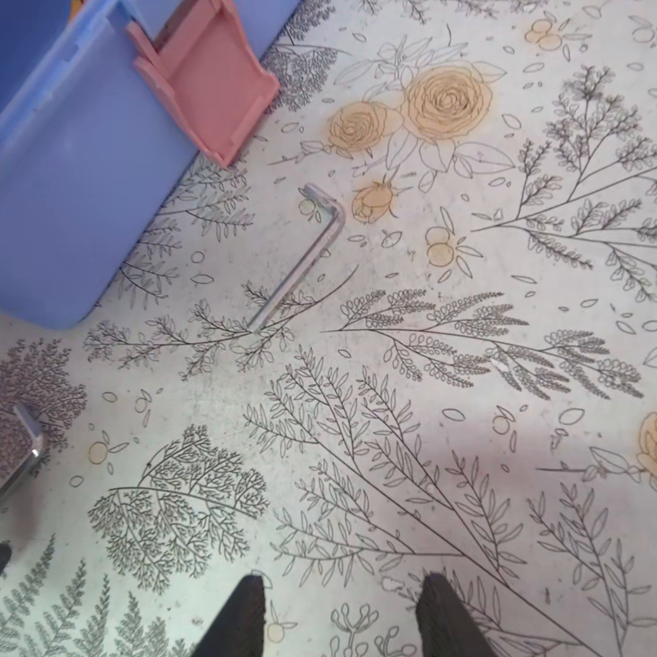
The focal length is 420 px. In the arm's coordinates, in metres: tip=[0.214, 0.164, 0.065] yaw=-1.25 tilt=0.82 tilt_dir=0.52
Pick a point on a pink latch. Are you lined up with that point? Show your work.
Pink latch: pixel (202, 71)
Spot straight below the gripper: (370, 570)
Gap right in the image ≈ -0.061 m
Gap up in the image ≈ 0.185 m
Image right, in the arm's axes = (cos(yaw), sin(yaw)) = (cos(-1.25), sin(-1.25)) = (0.315, -0.949)
Image up, in the arm's axes = (-sin(yaw), cos(yaw)) = (0.949, 0.315)
Move = gap right × image right + gap up × image up = -0.061 × (0.315, -0.949) + 0.185 × (0.949, 0.315) = (0.156, 0.116) m
Goal = tip + move = (0.214, 0.164) + (0.156, 0.116) = (0.370, 0.280) m
Length of the move = √(0.156² + 0.116²) = 0.194 m
Lined up (within 0.02 m)? 0.194 ≥ 0.02, so no
